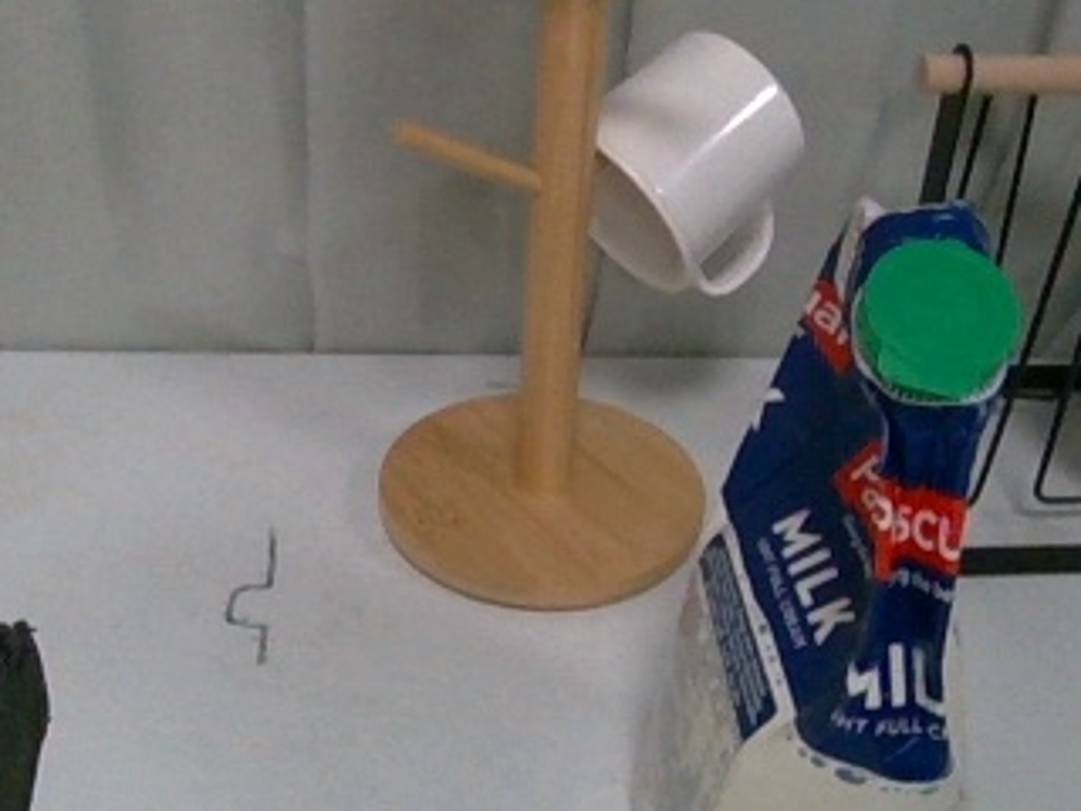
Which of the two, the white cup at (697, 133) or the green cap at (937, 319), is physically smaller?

green cap

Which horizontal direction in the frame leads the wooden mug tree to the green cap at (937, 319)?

right

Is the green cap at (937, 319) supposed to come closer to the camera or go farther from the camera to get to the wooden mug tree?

farther

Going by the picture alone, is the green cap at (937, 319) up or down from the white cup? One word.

down

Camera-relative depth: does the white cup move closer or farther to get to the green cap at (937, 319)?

closer

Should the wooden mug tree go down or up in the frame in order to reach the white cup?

up

